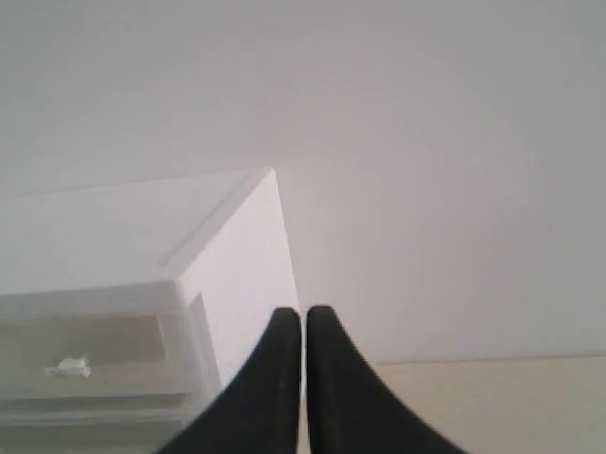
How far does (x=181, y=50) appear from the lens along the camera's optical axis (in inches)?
19.30

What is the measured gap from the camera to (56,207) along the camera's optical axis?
20.11 inches

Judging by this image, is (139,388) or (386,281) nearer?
(139,388)

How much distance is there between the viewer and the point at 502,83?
45.5cm

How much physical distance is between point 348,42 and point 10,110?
35.3 cm

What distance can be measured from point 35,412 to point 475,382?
38.6cm

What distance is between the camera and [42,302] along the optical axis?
308mm

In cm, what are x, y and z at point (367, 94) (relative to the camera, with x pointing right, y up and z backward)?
(5.9, 12.1, -47.7)

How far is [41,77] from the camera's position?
1.722 feet

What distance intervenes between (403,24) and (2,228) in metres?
0.40

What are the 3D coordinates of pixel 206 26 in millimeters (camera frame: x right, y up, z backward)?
(-88, 185, -478)

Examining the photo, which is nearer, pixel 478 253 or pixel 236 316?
pixel 236 316

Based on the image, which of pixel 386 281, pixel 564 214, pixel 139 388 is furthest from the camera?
pixel 386 281

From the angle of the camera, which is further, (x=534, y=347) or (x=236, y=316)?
(x=534, y=347)

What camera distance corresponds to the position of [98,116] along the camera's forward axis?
1.736ft

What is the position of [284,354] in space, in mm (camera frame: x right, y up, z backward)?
(-3, -22, -93)

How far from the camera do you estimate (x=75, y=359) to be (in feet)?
1.13

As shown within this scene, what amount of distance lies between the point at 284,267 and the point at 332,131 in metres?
0.14

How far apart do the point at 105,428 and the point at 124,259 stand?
12.1 centimetres

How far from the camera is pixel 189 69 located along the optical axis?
0.50 meters

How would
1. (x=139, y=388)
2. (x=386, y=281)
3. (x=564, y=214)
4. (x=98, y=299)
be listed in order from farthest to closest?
1. (x=386, y=281)
2. (x=564, y=214)
3. (x=139, y=388)
4. (x=98, y=299)

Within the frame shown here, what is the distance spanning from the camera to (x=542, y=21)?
0.43 m
